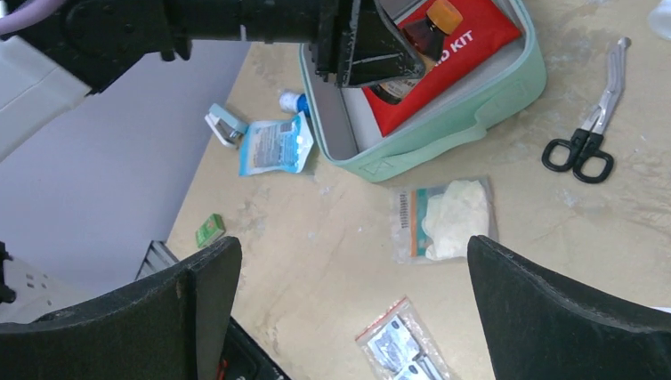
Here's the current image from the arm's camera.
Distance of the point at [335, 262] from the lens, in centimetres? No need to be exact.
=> 52 centimetres
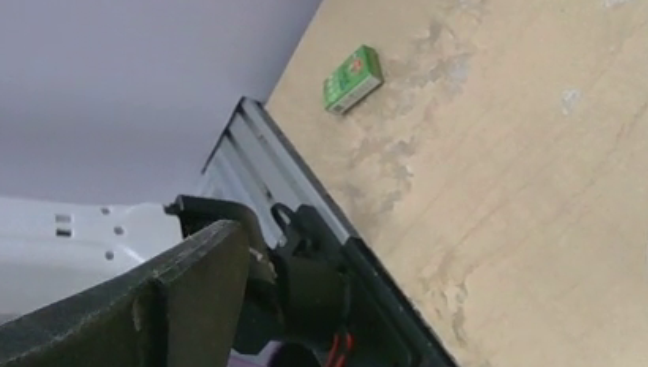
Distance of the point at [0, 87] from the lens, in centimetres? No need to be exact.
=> 66 centimetres
